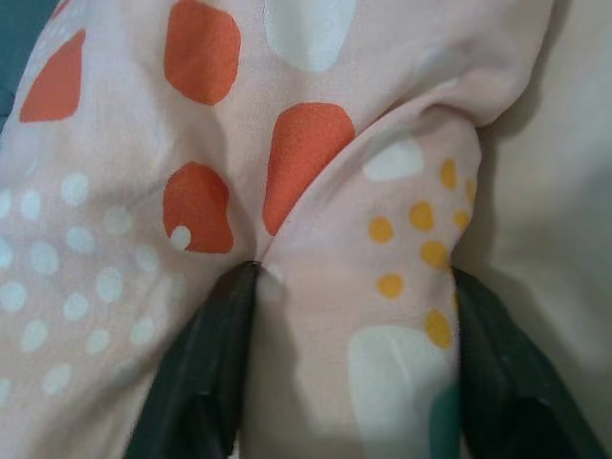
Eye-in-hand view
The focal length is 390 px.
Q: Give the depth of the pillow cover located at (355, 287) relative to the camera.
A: 0.084 meters
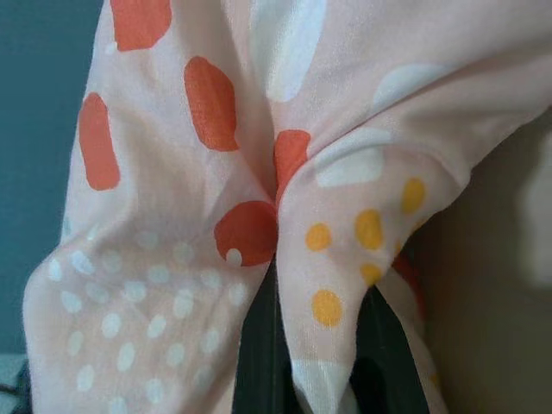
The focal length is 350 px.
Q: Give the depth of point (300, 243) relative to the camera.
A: 0.069 meters
